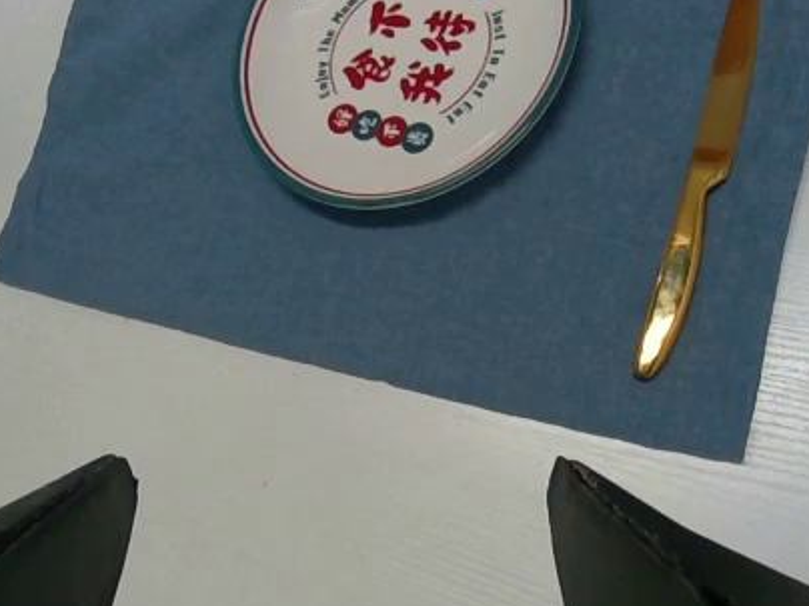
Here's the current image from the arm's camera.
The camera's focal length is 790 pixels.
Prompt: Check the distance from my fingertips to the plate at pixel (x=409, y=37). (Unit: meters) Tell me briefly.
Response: Estimated at 0.369m.

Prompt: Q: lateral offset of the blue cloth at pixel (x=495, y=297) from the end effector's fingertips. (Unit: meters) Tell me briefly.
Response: Just about 0.067m to the right.

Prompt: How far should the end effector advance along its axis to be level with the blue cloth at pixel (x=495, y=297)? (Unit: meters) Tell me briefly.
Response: It's 0.209m.

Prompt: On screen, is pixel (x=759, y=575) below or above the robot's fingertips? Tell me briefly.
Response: Pixel (x=759, y=575) appears below the robot's fingertips in the frame.

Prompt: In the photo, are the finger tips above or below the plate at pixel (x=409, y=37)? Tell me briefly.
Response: The finger tips appear below the plate at pixel (x=409, y=37) in the photo.

